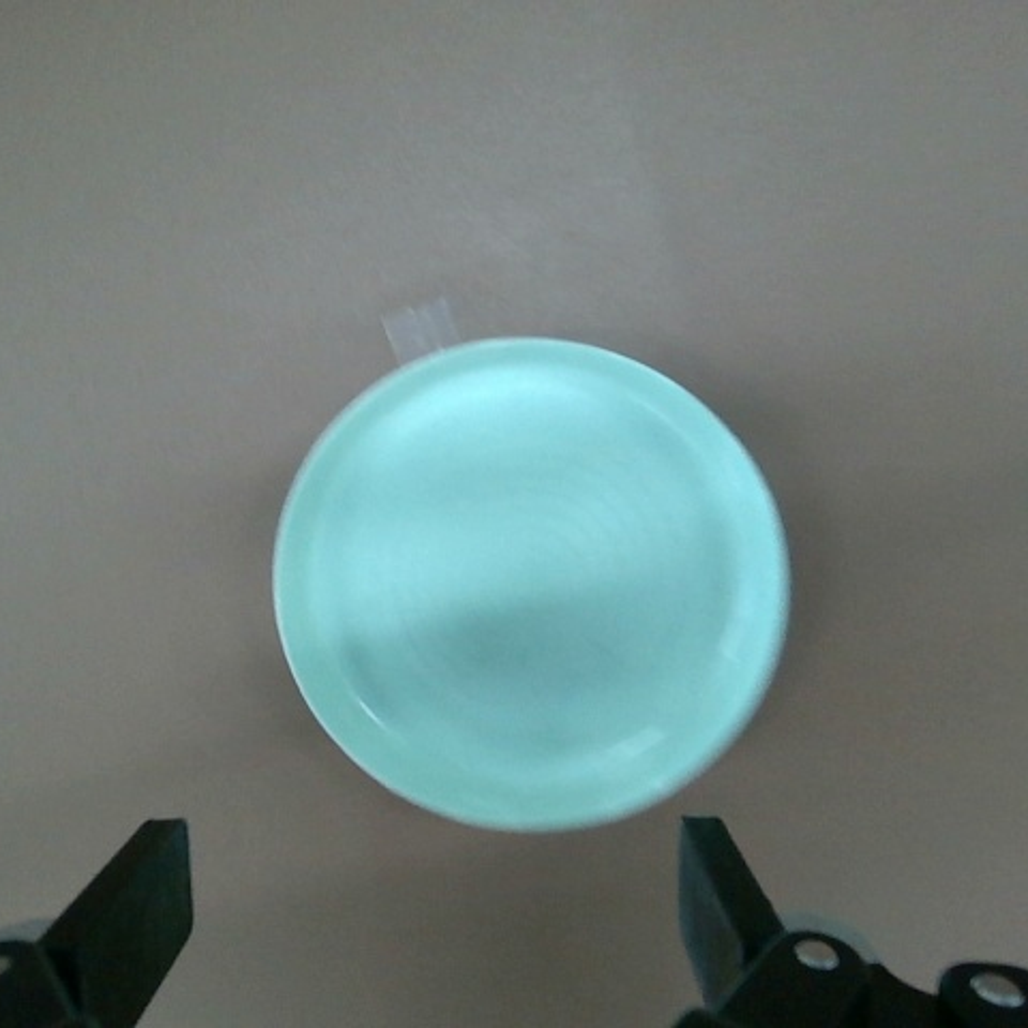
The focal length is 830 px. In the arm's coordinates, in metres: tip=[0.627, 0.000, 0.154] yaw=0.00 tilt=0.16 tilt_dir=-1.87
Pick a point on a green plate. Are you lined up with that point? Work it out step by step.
Green plate: pixel (532, 579)
Going straight down, the gripper lands at: (478, 589)
Error right in the image ~ 0.021 m
Error up in the image ~ 0.004 m
Image right, in the arm's axes = (cos(yaw), sin(yaw)) = (cos(0.00), sin(0.00)) = (1.000, 0.000)
Image up, in the arm's axes = (-sin(yaw), cos(yaw)) = (0.000, 1.000)
Move = error right * image right + error up * image up = 0.021 * (1.000, 0.000) + 0.004 * (0.000, 1.000) = (0.021, 0.004) m
New position = tip + move = (0.627, 0.000) + (0.021, 0.004) = (0.648, 0.004) m
Length of the move = sqrt(0.021**2 + 0.004**2) = 0.021 m
Lined up (within 0.02 m)? 0.021 >= 0.02, so no
